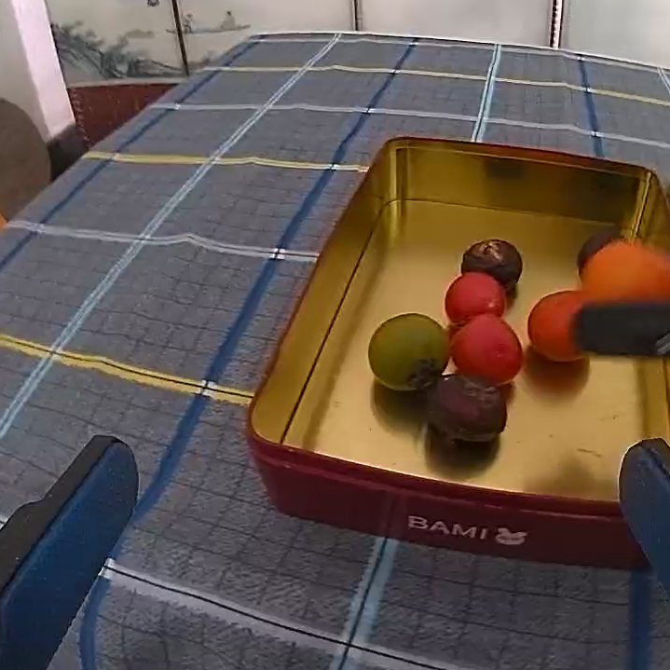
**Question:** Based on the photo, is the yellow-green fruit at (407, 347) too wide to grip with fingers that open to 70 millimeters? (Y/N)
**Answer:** N

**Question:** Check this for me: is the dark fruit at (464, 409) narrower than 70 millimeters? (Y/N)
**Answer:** Y

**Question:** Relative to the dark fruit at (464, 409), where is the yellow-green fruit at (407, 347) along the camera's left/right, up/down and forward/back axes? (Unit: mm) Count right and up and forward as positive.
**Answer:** [-22, +23, +23]

